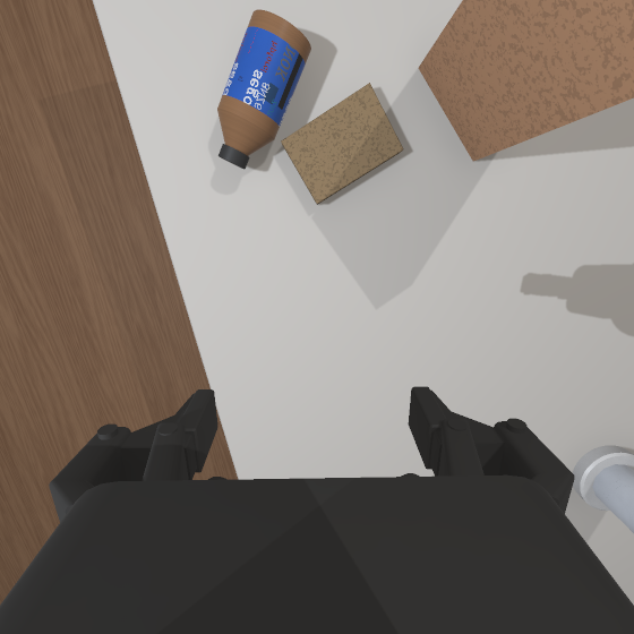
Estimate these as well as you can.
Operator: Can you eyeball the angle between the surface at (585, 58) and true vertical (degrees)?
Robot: 0
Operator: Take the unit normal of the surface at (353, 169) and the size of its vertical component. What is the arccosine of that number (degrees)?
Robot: 0
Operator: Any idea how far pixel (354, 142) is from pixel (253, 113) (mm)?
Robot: 110
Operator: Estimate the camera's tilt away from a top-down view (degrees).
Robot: 14
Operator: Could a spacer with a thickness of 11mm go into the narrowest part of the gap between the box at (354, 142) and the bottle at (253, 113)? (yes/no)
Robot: no
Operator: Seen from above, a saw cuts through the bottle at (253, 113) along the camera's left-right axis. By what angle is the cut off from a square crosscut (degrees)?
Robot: 26
